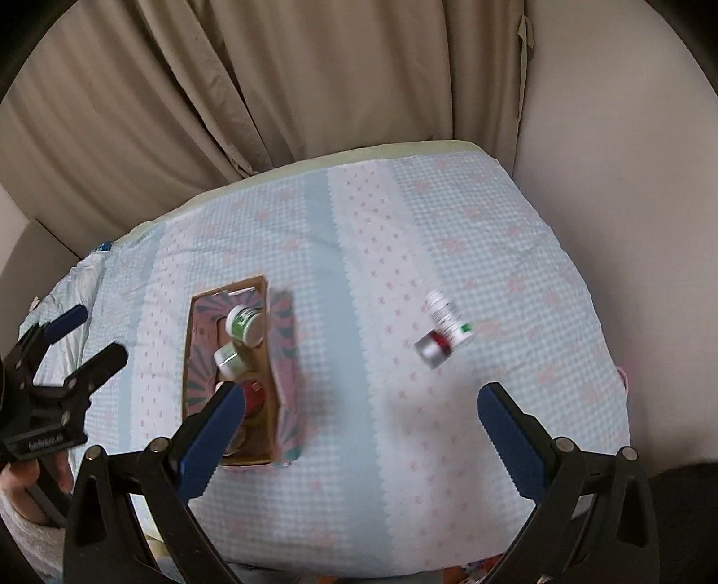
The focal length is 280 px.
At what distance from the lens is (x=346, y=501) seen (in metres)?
0.34

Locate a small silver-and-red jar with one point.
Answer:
(433, 348)

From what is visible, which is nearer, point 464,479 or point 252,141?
point 464,479

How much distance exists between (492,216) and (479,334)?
300mm

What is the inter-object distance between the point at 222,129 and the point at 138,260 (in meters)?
0.52

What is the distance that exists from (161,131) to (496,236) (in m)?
1.02

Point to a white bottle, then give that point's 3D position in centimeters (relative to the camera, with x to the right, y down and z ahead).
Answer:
(446,317), at (14.1, 2.5, 43.6)

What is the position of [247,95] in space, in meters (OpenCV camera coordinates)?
(-0.349, -0.637, 0.622)

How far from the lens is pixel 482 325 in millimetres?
454

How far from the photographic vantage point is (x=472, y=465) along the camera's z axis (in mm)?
342

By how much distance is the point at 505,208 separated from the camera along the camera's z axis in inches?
22.67

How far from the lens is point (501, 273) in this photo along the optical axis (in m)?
0.50

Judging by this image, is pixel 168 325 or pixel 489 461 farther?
pixel 168 325

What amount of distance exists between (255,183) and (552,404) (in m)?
0.94

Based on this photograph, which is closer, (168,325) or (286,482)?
(286,482)

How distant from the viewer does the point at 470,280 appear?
501mm

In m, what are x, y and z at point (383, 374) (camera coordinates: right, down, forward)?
(0.037, 0.120, 0.443)

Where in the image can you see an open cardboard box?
(264, 373)

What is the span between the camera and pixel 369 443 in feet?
1.27

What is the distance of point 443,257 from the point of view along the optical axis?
21.07 inches
